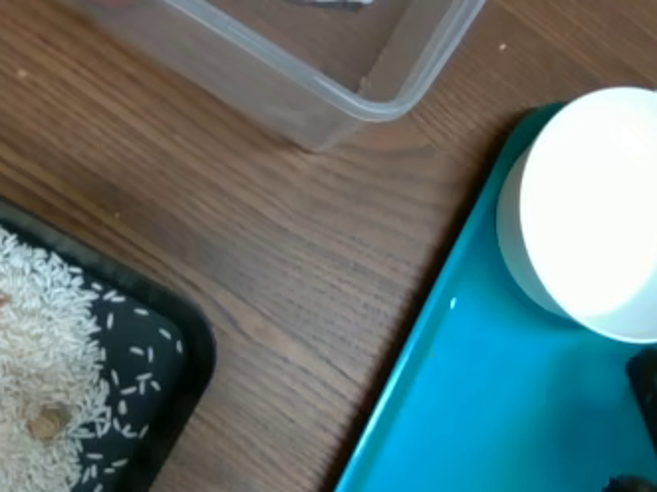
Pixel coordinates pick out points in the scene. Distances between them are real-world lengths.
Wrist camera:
[INFO] distance from the spot at pixel (x=211, y=260) to the spot at pixel (x=356, y=191): 81 mm
[INFO] camera depth of the spot at pixel (x=356, y=191): 328 mm
[INFO] the spot at pixel (x=405, y=141) observed depth: 338 mm
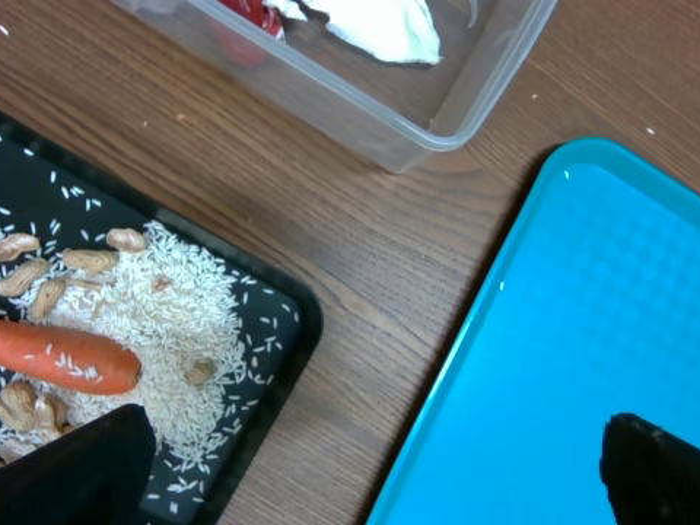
[INFO] distance from the spot at pixel (x=219, y=355) to the spot at pixel (x=29, y=486): 228 mm
[INFO] camera depth of the spot at pixel (x=678, y=137): 354 mm
[INFO] the spot at pixel (x=219, y=355) observed depth: 290 mm
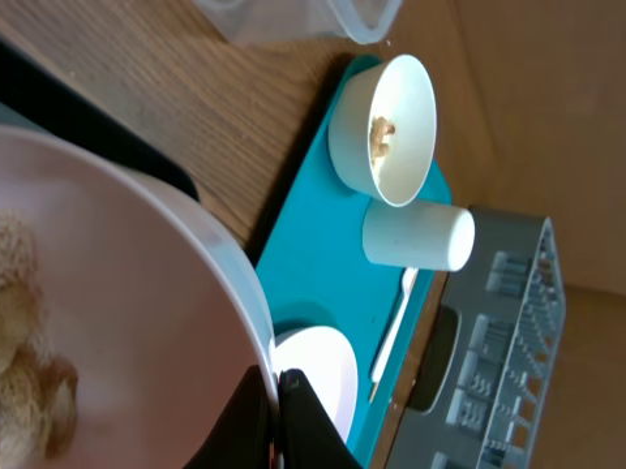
[INFO] distance from the spot at pixel (x=205, y=61) to the spot at pixel (x=170, y=387): 196 mm
[INFO] camera depth of the spot at pixel (x=506, y=133): 680 mm
[INFO] the spot at pixel (x=406, y=160) observed depth: 399 mm
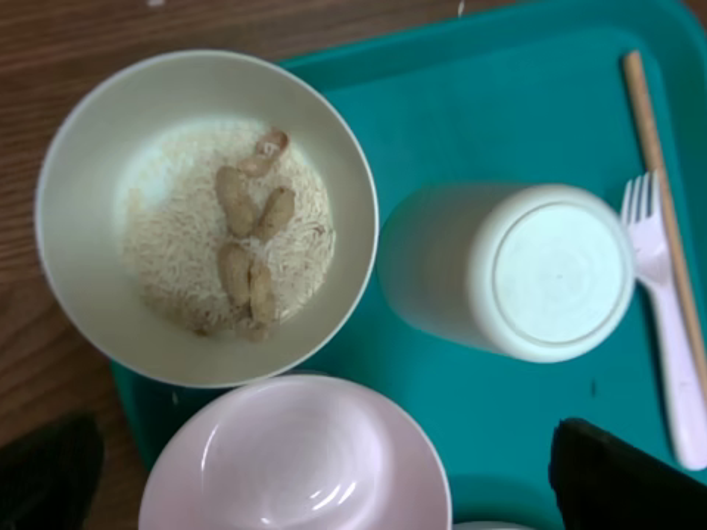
[INFO] distance from the spot at pixel (x=676, y=352) to the spot at pixel (x=413, y=371): 140 mm
[INFO] camera depth of the spot at pixel (x=209, y=284): 205 mm
[INFO] the spot at pixel (x=413, y=371) observed depth: 237 mm
